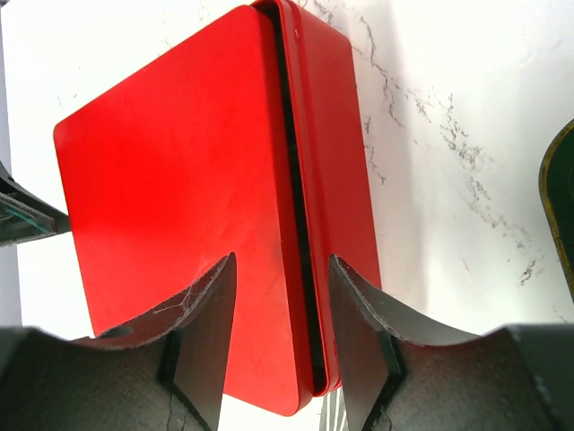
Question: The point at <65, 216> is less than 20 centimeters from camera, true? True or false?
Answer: False.

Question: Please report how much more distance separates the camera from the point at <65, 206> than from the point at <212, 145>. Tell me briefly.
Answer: Looks like 31.2 centimeters.

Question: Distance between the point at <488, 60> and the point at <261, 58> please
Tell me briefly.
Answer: Looks like 10.9 centimeters.

